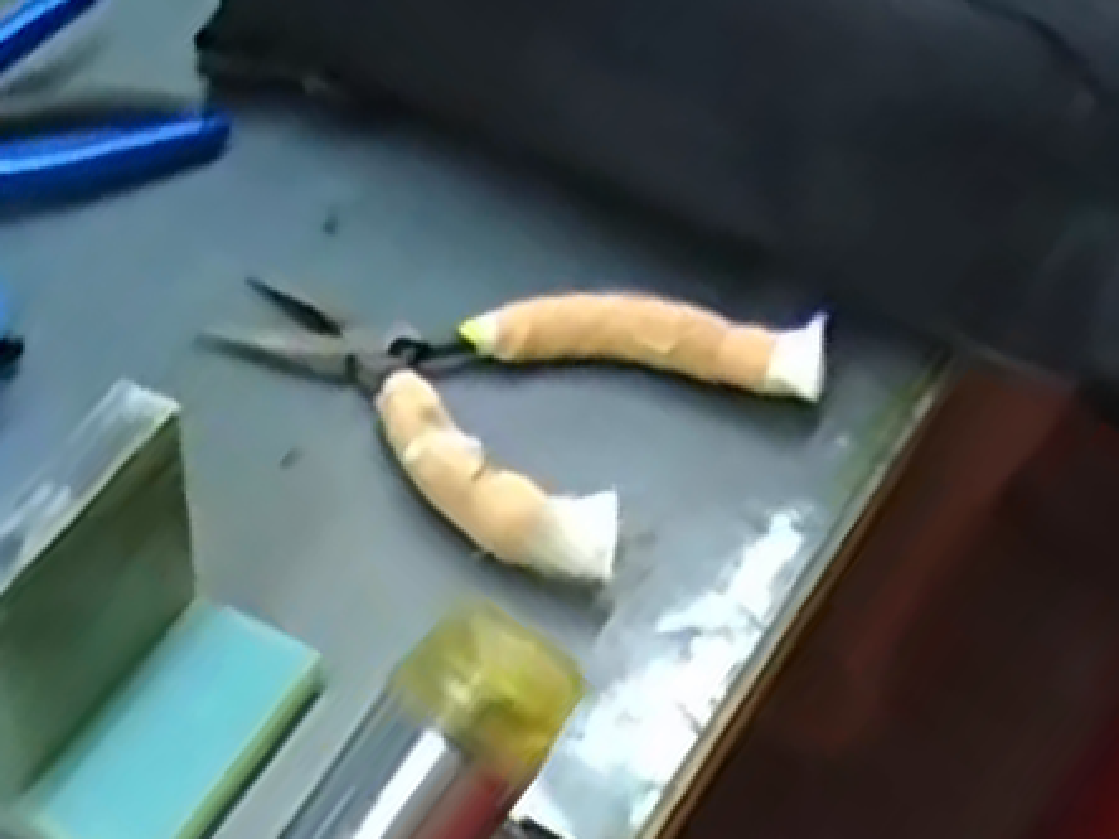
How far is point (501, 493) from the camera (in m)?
0.453
